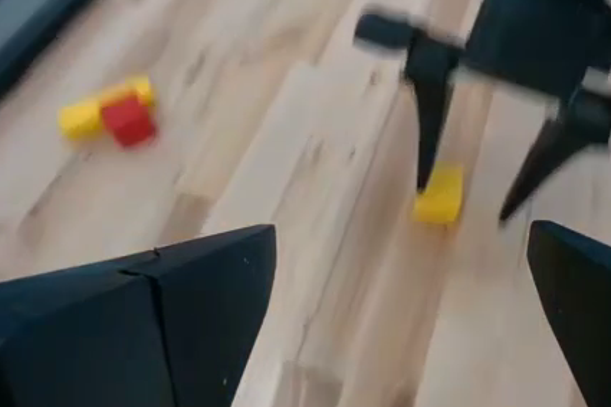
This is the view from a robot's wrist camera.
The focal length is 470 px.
Which way to the yellow block @ column 436, row 206 from the tool tip, left or right?
a. left
b. right
b
How far is it, along the gripper's heading, from the fingertips to the yellow block @ column 436, row 206?
a. 7.6 inches
b. 29.1 inches
c. 18.6 inches
d. 11.9 inches
a
remaining end effector advance to the red cube @ column 127, row 114?
a. 19.1 inches
b. 9.9 inches
b
Looking down from my wrist, is the red cube @ column 127, row 114 off to my left?
a. No
b. Yes
b
